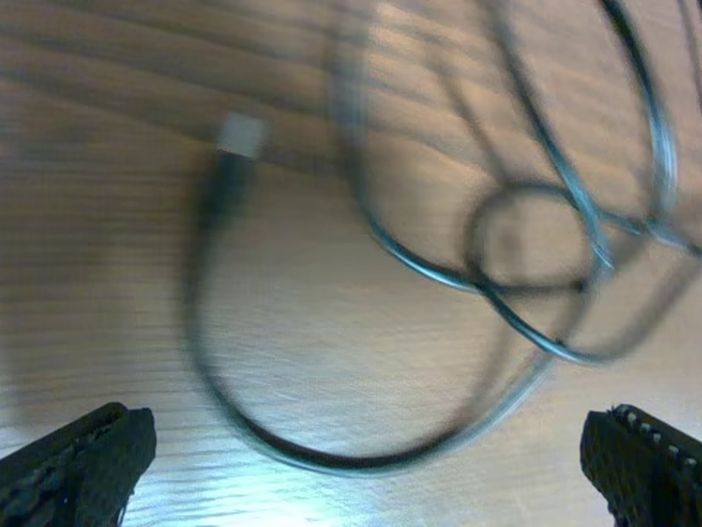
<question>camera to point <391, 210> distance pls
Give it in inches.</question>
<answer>7 inches.</answer>
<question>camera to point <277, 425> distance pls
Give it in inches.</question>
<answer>6 inches.</answer>
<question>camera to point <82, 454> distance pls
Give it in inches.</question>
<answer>3 inches.</answer>
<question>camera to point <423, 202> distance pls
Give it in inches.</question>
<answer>7 inches.</answer>
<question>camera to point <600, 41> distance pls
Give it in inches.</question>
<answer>8 inches.</answer>
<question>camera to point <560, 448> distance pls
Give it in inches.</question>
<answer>8 inches.</answer>
